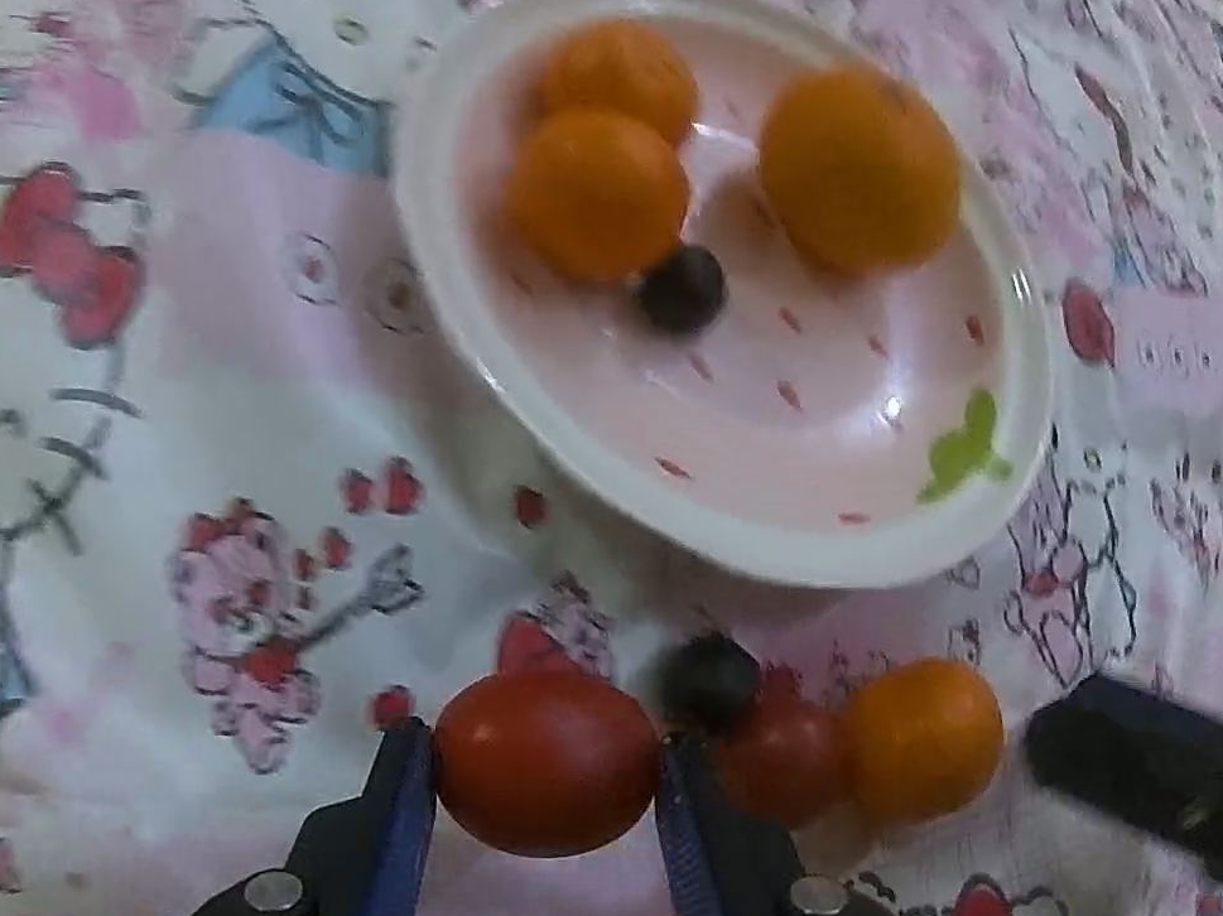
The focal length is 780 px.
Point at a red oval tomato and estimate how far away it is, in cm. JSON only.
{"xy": [548, 757], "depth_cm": 11.2}
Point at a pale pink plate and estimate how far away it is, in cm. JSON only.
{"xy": [856, 433], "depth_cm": 20.0}
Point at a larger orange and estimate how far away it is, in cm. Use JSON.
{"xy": [856, 159], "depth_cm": 17.1}
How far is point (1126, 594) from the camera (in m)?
0.22
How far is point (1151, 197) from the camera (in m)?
0.26
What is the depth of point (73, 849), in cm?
11.6
